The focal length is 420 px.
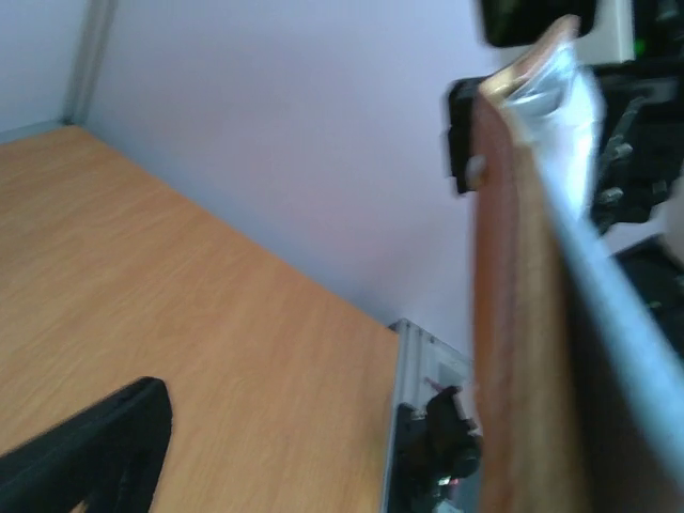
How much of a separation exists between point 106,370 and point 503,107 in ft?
1.625

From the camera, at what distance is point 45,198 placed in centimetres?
57.5

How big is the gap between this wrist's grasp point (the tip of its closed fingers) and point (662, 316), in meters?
0.398

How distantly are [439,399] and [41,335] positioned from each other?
0.477 metres

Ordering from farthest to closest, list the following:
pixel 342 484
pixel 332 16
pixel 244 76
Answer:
pixel 244 76 > pixel 332 16 > pixel 342 484

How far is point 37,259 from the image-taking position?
19.85 inches

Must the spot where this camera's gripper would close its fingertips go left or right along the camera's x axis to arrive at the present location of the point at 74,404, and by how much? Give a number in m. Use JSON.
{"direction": "left", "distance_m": 0.265}

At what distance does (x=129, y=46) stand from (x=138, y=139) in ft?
0.505

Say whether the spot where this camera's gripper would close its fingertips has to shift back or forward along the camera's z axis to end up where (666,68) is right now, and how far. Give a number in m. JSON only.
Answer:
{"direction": "forward", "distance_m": 0.071}

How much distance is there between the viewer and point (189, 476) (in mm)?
425

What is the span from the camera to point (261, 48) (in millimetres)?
645

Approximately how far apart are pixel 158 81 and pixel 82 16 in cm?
13.6

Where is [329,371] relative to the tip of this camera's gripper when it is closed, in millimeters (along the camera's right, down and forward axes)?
(-14, 146, 542)

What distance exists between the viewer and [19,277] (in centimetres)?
47.6

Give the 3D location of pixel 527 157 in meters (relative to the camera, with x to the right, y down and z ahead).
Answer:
(0.033, -0.017, 0.073)

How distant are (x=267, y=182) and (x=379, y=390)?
405mm

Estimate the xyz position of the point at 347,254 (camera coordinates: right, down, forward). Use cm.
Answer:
(1.8, 0.3, 79.4)

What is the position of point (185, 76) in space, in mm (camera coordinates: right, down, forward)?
(-253, -293, 687)

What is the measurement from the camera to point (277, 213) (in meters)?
0.775

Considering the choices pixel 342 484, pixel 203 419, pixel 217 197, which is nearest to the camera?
pixel 203 419

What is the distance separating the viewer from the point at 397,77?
0.630m

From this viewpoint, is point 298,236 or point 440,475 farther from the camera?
point 298,236

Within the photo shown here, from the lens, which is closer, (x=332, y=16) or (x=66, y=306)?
(x=66, y=306)

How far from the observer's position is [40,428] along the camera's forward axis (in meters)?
0.384

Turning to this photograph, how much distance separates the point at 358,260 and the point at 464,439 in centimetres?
38.3

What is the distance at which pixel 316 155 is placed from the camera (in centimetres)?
71.1

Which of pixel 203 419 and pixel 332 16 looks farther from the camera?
pixel 332 16
